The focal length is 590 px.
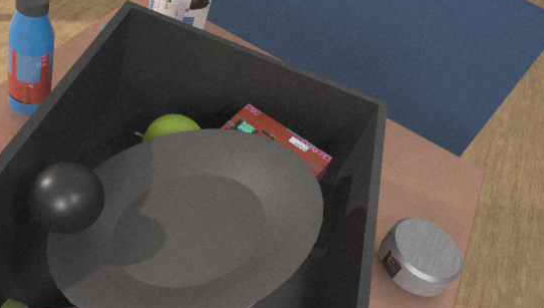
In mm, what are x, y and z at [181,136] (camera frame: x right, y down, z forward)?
(-85, -16, 546)

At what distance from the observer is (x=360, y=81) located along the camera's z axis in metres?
1.096

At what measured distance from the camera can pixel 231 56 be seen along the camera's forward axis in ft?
2.076

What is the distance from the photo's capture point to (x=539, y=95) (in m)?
2.356

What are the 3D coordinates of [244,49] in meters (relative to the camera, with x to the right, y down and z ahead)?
(-0.030, -0.111, 0.628)

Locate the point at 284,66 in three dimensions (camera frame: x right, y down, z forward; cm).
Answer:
(1.3, -9.3, 63.0)

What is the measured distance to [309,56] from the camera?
3.641 feet

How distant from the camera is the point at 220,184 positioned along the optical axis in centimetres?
51.0

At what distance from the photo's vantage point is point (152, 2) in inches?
31.37

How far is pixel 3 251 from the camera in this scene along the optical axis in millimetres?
496

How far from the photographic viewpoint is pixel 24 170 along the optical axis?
47.3 centimetres

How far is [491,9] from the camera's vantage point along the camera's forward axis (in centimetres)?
93.4
